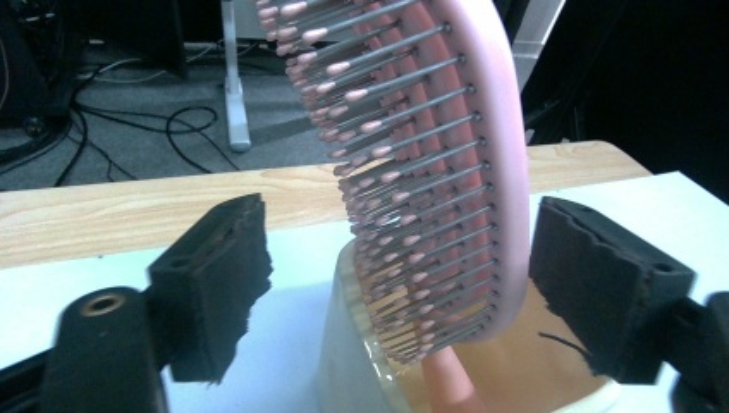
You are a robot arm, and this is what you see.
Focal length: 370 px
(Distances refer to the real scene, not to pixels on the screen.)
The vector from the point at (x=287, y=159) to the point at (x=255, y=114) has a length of 0.29 metres.
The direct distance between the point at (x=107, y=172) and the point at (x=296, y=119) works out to 0.67 metres.
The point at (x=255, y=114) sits 1.46 metres from the camera.
